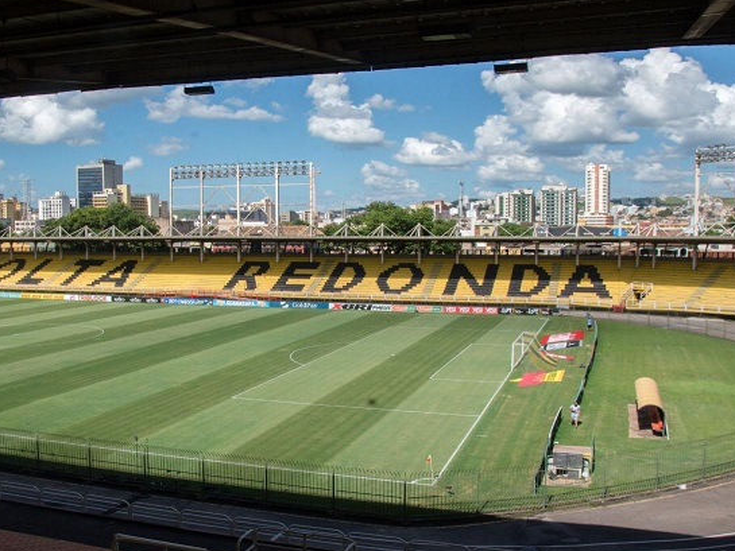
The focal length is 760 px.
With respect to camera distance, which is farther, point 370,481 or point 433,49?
point 370,481

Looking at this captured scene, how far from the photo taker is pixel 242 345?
147 feet

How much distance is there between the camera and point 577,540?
58.8 ft

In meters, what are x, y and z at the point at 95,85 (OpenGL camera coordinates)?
(-6.36, 4.45, -17.35)

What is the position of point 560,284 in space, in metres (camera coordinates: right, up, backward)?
(16.20, -0.79, -65.67)

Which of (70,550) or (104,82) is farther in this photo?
(104,82)

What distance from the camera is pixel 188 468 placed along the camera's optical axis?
73.2ft

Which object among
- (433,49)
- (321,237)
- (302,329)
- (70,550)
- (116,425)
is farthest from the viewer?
(321,237)

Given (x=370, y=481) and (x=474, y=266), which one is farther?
(x=474, y=266)

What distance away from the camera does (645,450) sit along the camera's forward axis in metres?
25.3

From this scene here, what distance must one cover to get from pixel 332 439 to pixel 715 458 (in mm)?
11788

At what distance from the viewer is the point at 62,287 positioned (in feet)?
249

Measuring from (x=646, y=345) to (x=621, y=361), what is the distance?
6082 mm

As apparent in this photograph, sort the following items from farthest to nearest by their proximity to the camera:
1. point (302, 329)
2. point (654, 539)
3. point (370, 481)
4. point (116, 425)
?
point (302, 329) → point (116, 425) → point (370, 481) → point (654, 539)

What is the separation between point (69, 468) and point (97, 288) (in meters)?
55.2

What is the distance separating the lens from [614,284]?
64.5 metres

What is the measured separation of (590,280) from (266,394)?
1600 inches

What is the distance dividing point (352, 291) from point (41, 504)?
166ft

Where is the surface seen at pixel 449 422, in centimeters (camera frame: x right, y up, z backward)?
(302, -544, -2850)

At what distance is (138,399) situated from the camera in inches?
1231

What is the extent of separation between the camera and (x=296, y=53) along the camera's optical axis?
15.0m

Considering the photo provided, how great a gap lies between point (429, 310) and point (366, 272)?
10.6 metres

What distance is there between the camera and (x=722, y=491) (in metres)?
21.2
